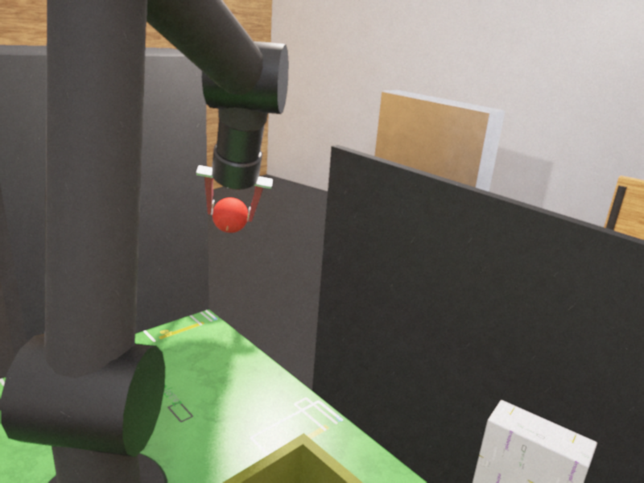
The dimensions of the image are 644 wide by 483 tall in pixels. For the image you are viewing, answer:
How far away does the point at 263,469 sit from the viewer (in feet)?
1.837

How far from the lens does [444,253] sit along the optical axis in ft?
3.017

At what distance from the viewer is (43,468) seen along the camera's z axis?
631 mm

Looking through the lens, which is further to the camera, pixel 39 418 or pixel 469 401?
pixel 469 401

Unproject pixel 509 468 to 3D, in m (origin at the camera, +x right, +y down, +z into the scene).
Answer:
(0.173, 0.211, 0.496)

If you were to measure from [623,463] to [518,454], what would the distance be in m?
0.393

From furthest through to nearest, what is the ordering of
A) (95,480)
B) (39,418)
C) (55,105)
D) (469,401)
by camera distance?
(469,401) > (95,480) > (39,418) > (55,105)

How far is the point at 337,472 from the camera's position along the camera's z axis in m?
0.561

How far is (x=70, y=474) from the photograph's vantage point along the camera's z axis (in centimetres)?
50.2

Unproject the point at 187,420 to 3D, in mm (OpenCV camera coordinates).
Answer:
(-181, 241, 720)

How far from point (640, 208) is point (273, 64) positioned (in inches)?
61.30

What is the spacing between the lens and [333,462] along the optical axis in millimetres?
573

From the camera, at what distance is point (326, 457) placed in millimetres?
579

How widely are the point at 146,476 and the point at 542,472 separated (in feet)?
1.338

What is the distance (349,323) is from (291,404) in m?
0.401

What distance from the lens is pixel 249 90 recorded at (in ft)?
2.505

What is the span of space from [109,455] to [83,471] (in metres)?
0.027

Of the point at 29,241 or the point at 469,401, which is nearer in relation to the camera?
the point at 469,401

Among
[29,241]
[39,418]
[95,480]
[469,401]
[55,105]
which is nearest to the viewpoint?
[55,105]

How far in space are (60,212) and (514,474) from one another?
1.524 feet

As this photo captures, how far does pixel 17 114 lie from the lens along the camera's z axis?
1.089 metres

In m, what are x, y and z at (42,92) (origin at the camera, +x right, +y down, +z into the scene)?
(-0.578, -0.307, 1.106)
